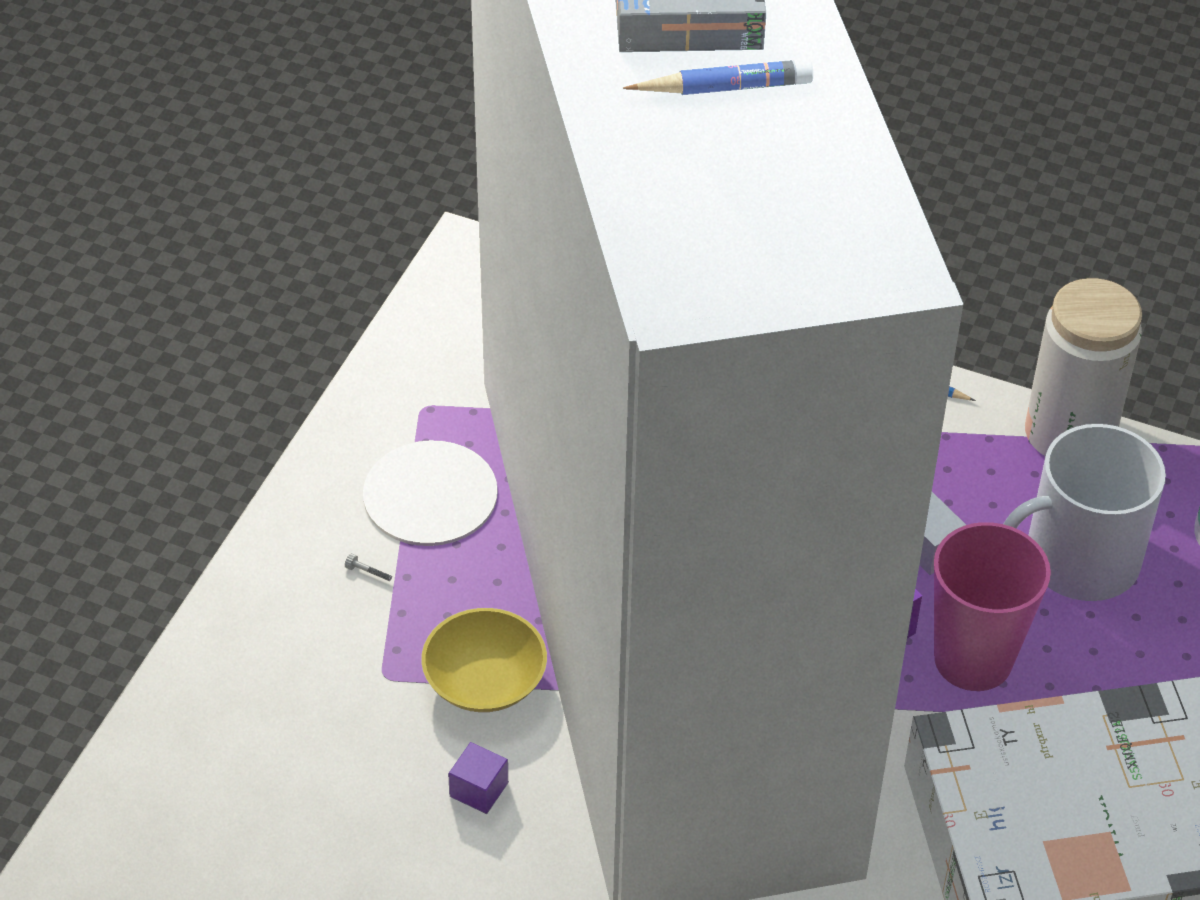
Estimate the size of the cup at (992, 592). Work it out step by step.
True size ~ 12.3 cm
Edges: (992, 522), (992, 688)
Size in the image = 688 - 522 = 166 px
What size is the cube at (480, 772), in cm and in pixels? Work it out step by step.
True size ~ 3.9 cm
Edges: (466, 803), (490, 752)
Size in the image = sqrt((490 - 466)**2 + (803 - 752)**2) = 56 px
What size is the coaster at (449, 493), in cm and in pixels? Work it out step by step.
True size ~ 10.2 cm
Edges: (363, 493), (496, 493)
Size in the image = 496 - 363 = 133 px
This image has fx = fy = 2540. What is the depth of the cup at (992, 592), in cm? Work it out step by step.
Distance from the camera = focal length * true size / size in the image = 2540 * 12.3 / 166 = 188.2 cm
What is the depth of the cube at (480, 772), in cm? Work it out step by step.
Distance from the camera = focal length * true size / size in the image = 2540 * 3.9 / 56 = 176.9 cm
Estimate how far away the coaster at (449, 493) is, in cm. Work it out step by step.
Distance from the camera = focal length * true size / size in the image = 2540 * 10.2 / 133 = 194.8 cm
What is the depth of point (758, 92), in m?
1.427
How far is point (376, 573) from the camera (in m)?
1.898
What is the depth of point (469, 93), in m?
3.227
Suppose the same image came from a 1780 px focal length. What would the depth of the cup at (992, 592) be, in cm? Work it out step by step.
Distance from the camera = focal length * true size / size in the image = 1780 * 12.3 / 166 = 131.9 cm
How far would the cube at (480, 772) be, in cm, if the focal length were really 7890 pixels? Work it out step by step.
Distance from the camera = focal length * true size / size in the image = 7890 * 3.9 / 56 = 549.5 cm
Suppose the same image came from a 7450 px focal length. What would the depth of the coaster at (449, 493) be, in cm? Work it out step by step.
Distance from the camera = focal length * true size / size in the image = 7450 * 10.2 / 133 = 571.4 cm
